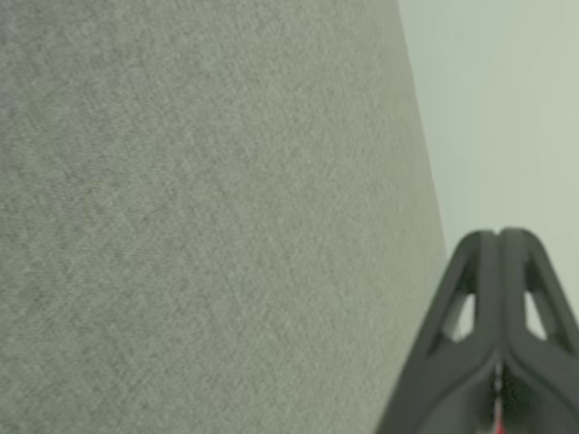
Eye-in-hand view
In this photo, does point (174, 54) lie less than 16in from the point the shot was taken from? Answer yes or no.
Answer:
yes
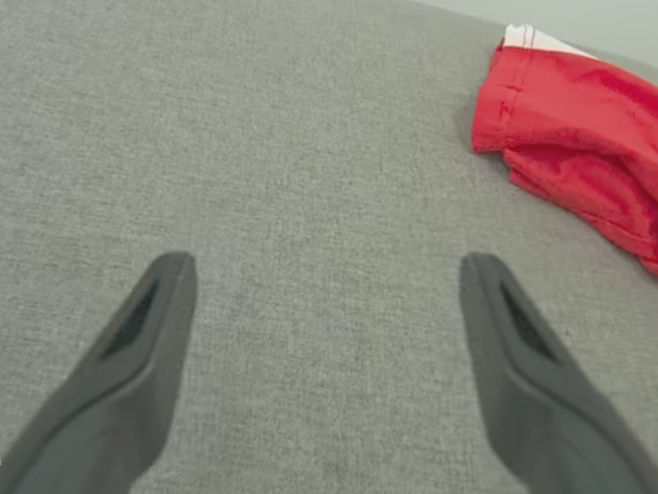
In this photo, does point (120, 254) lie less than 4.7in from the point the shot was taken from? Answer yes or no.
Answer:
no
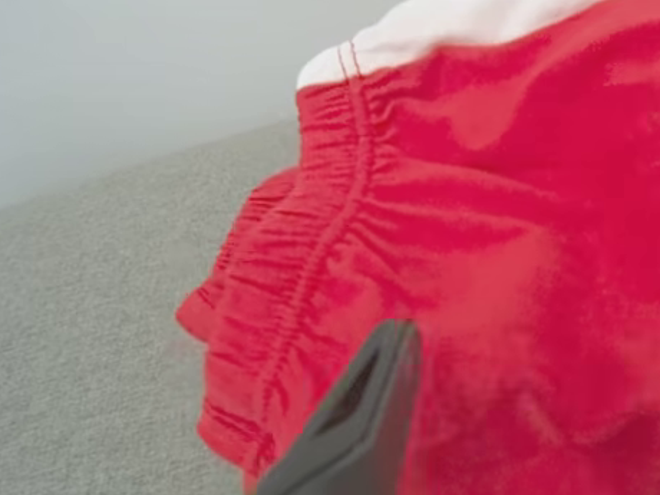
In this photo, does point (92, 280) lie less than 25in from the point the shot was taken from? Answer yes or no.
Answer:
yes
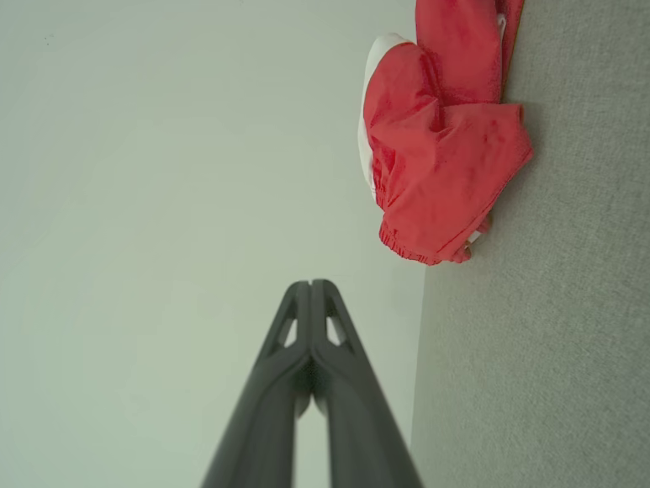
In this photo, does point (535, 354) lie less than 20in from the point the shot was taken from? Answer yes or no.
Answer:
yes
